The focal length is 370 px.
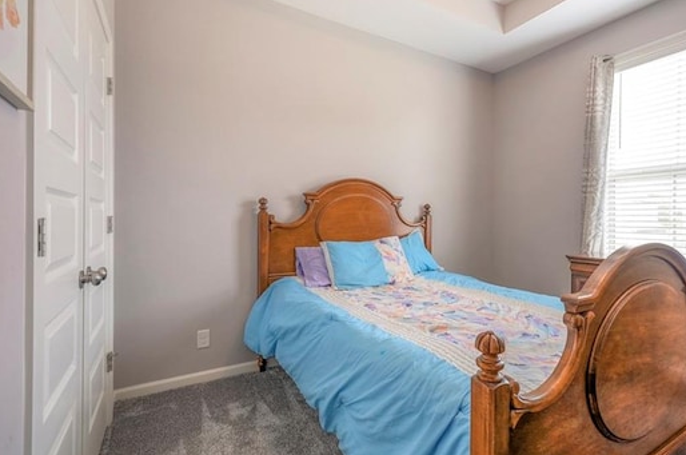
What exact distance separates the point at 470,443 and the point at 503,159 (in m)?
3.34

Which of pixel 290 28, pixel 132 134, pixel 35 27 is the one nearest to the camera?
pixel 35 27

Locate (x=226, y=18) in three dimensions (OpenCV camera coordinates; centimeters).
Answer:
(-80, -145, 261)

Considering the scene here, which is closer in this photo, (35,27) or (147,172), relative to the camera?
(35,27)

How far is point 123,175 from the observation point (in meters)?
2.36

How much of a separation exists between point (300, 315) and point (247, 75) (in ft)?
5.73

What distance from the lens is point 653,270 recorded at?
1214 millimetres

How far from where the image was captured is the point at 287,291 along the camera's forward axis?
95.5 inches

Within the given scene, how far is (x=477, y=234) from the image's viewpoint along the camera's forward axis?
3.76m

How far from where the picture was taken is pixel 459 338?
4.98 ft

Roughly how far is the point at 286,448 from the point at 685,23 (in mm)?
3561

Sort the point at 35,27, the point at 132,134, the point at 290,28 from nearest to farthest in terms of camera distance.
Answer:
the point at 35,27
the point at 132,134
the point at 290,28

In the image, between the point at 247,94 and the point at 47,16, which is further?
the point at 247,94

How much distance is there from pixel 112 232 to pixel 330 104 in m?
1.75

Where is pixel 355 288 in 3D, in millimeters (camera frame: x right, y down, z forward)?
(96, 416, 2557)

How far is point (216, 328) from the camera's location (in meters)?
2.63

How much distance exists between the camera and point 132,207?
238cm

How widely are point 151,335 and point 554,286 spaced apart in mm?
3175

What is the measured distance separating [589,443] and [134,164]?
2.60m

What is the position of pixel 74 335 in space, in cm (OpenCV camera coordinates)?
(-94, 38, 139)

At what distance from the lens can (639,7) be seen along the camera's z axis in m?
2.51

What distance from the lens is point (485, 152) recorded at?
12.4ft

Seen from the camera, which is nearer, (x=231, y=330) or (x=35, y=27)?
(x=35, y=27)
